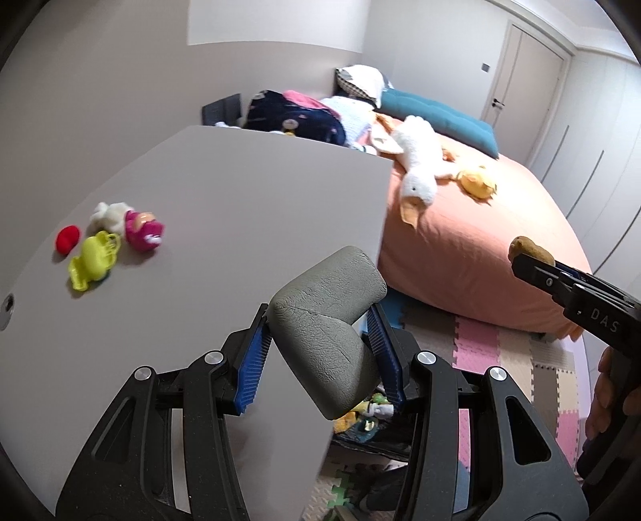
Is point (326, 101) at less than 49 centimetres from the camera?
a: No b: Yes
a
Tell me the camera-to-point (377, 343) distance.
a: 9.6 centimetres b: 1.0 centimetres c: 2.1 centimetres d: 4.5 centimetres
a
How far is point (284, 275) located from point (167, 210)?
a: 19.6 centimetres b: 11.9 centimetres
a
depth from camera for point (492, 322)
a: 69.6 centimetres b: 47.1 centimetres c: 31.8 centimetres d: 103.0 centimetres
d
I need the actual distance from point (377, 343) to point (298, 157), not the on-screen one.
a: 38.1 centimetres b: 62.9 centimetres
a
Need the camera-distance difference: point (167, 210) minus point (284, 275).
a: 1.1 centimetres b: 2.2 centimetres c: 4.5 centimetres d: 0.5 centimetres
c
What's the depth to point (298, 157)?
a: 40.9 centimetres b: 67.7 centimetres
a
